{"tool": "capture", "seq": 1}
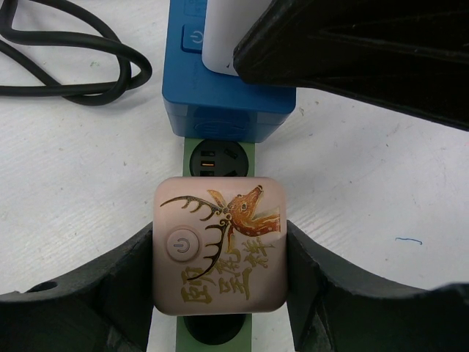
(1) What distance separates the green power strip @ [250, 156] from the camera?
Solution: about 174 mm
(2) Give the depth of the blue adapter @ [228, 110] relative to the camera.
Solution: about 123 mm
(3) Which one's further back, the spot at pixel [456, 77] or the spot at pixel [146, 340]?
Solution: the spot at pixel [146, 340]
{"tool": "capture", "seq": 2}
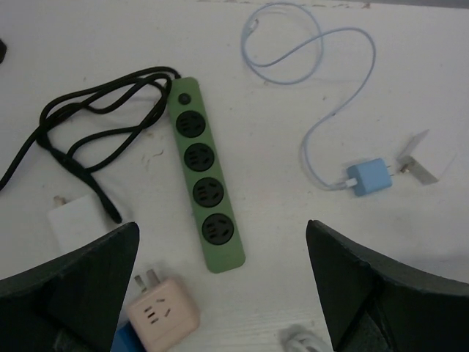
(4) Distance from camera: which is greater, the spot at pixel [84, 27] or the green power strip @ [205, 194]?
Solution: the spot at pixel [84, 27]
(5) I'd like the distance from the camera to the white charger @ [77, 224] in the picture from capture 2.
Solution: about 313 mm
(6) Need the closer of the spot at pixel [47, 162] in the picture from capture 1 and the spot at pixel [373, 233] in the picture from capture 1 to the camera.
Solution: the spot at pixel [47, 162] in the picture from capture 1
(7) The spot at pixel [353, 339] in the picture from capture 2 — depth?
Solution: about 92 mm
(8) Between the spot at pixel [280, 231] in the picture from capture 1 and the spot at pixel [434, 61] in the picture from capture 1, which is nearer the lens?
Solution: the spot at pixel [434, 61] in the picture from capture 1
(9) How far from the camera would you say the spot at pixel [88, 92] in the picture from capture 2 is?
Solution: about 364 mm
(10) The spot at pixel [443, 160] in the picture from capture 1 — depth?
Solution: about 241 mm
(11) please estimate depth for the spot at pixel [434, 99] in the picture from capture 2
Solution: about 448 mm
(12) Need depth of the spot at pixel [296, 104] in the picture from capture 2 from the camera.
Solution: about 415 mm
